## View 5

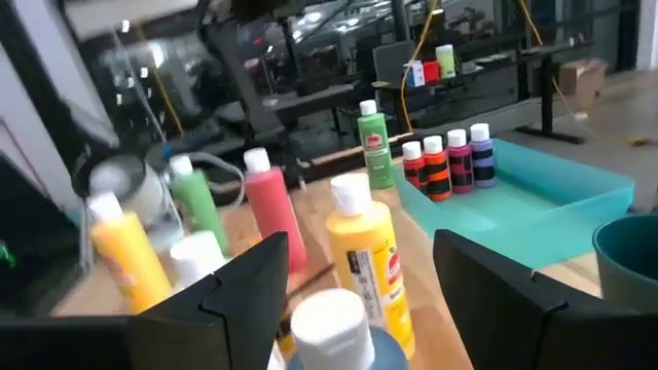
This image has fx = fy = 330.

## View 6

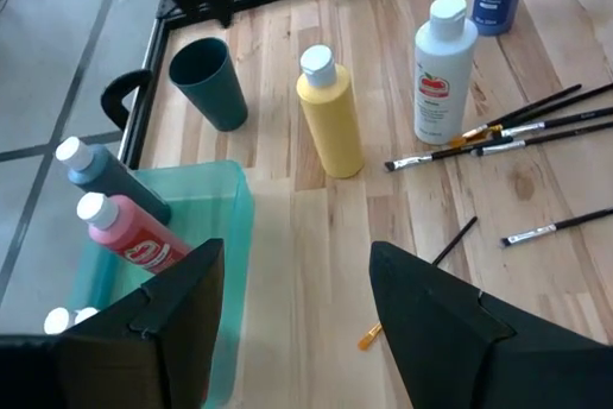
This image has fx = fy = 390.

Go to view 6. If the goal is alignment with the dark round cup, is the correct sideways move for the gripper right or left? left
